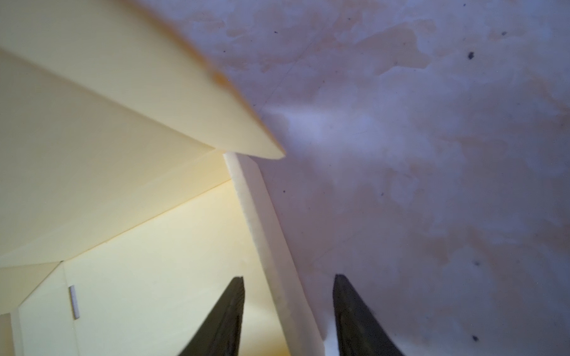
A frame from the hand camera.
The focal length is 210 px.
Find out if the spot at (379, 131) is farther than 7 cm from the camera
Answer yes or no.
Yes.

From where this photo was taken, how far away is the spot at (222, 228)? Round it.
Measured from the camera, the spot at (222, 228) is 13 cm away.

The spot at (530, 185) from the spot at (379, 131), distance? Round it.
Measured in 3D, the distance from the spot at (530, 185) to the spot at (379, 131) is 8 cm.

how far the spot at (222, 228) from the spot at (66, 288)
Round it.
As the crow flies, the spot at (222, 228) to the spot at (66, 288) is 11 cm.

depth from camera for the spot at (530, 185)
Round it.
The camera sees the spot at (530, 185) at a depth of 11 cm.

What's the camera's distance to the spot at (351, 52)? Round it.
The distance from the camera to the spot at (351, 52) comes out to 13 cm.

